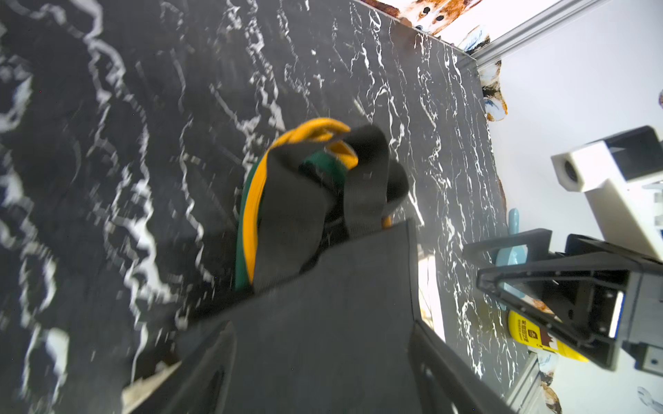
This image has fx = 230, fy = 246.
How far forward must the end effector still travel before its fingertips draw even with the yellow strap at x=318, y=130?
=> 0.165m
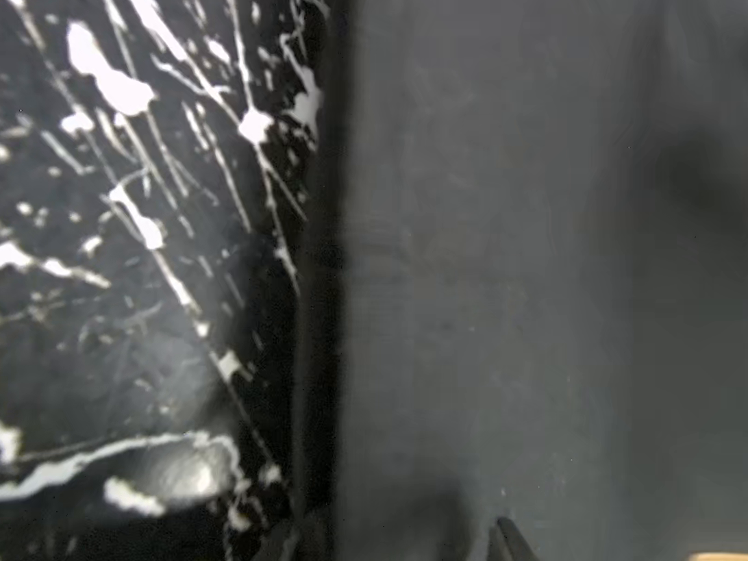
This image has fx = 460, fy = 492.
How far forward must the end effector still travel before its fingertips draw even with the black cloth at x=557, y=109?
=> 0.070m
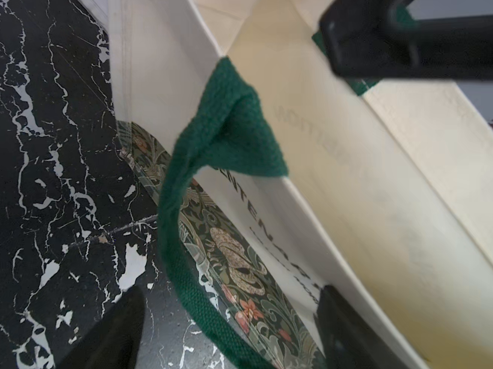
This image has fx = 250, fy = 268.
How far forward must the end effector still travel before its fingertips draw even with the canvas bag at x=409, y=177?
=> 0.068m
